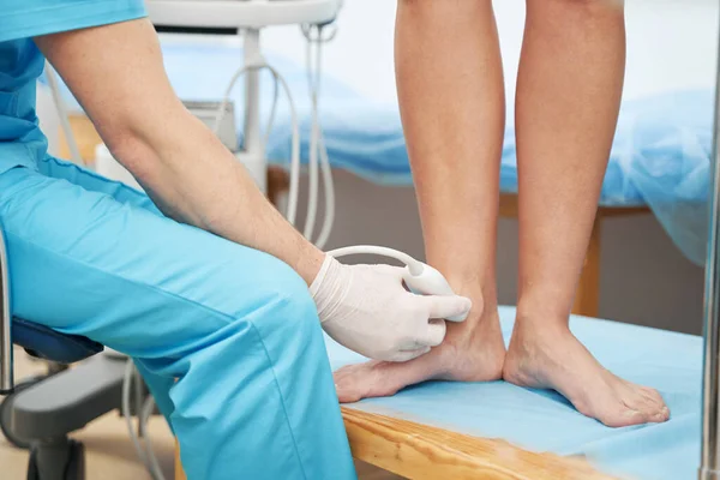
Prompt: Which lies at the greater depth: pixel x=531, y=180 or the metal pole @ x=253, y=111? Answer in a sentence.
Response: From the camera's viewpoint, the farther of pixel x=531, y=180 and the metal pole @ x=253, y=111 is the metal pole @ x=253, y=111.

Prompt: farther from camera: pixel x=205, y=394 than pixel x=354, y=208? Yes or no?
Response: No

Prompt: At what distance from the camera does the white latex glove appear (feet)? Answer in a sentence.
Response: Judging by eye, the white latex glove is 5.0 feet from the camera.

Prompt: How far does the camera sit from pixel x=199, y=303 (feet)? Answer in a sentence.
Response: The z-distance from the camera to pixel x=199, y=303 is 4.6 feet.

